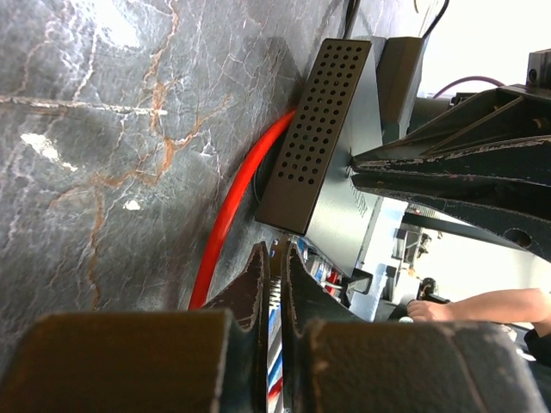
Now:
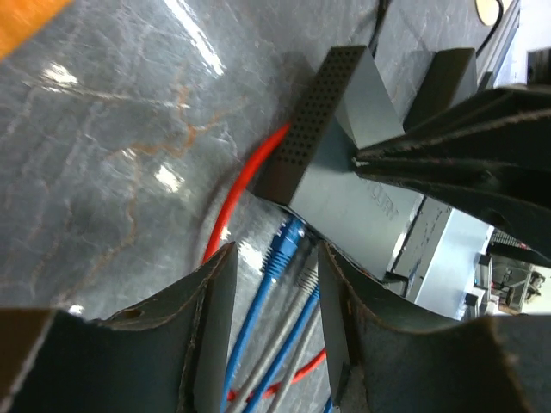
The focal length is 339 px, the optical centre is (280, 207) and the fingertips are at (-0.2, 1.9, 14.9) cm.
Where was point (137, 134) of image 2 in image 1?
[97, 161]
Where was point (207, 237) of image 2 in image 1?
[191, 281]
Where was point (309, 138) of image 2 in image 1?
[317, 151]
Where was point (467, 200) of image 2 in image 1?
[489, 218]
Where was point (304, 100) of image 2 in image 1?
[300, 101]
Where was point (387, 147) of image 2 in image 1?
[394, 158]
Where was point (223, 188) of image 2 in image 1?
[206, 215]
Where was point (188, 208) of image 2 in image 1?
[166, 251]
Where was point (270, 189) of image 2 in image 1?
[274, 213]
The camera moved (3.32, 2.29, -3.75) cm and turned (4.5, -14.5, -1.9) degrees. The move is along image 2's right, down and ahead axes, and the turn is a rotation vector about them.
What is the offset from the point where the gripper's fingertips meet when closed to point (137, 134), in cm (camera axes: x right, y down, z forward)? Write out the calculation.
Same point in image 1: (97, 161)
Lens distortion: small
With the camera's turn undone = (97, 161) rotated by (-4.5, 14.5, 1.9) degrees = (198, 187)
Disparity in x = 198 - 137 = 61 px
Pixels from centre = 198 - 280 = -82 px
Depth = (focal length · move right - pixels from centre · move ahead) / disparity = (339 · 3.32 - (-82) · (-3.75)) / 61 = (1125.48 - 307.5) / 61 = 817.98 / 61 = 13.4 cm
Right of the camera = (x - centre x) · depth / focal length = (137 - 280) · 13.4 / 339 = -5.7 cm
Down from the camera = (y - centre y) · depth / focal length = (134 - 207) · 13.4 / 339 = -2.9 cm
Offset = (right, down, depth) - fingertips = (-5.7, -2.9, 13.4) - (-0.2, 1.9, 14.9) = (-5.5, -4.8, -1.5) cm
If I closed now, would that point be between the fingertips? no
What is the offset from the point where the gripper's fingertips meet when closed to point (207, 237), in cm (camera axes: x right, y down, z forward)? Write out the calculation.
Same point in image 1: (191, 281)
Lens distortion: small
With the camera's turn undone = (191, 281) rotated by (-4.5, 14.5, 1.9) degrees = (275, 305)
Disparity in x = 275 - 207 = 68 px
Pixels from centre = 275 - 280 = -5 px
Depth = (focal length · move right - pixels from centre · move ahead) / disparity = (339 · 3.32 - (-5) · (-3.75)) / 68 = (1125.48 - 18.75) / 68 = 1106.73 / 68 = 16.3 cm
Right of the camera = (x - centre x) · depth / focal length = (207 - 280) · 16.3 / 339 = -3.5 cm
Down from the camera = (y - centre y) · depth / focal length = (237 - 207) · 16.3 / 339 = 1.4 cm
Offset = (right, down, depth) - fingertips = (-3.5, 1.4, 16.3) - (-0.2, 1.9, 14.9) = (-3.3, -0.5, 1.4) cm
If I closed now, would that point be between the fingertips? maybe
